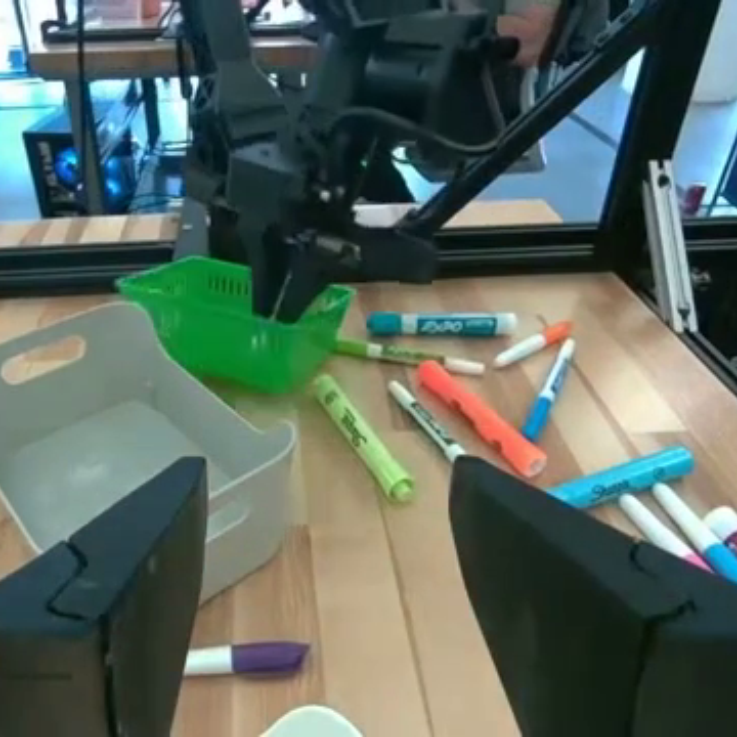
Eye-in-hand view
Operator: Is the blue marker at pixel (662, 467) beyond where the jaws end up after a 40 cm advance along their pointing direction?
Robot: No
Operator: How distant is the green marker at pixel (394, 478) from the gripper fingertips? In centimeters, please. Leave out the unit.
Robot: 29.9
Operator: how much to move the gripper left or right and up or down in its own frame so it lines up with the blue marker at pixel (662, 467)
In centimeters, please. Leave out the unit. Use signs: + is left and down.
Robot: -22.4, 13.2
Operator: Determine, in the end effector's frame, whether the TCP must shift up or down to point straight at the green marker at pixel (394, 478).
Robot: down
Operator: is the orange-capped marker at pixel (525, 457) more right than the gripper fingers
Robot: Yes
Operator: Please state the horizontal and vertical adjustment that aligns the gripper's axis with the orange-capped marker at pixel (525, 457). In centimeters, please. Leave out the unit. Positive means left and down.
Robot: -14.5, 13.2
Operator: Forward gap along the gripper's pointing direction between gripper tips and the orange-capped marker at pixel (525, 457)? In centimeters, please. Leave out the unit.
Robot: 27.2
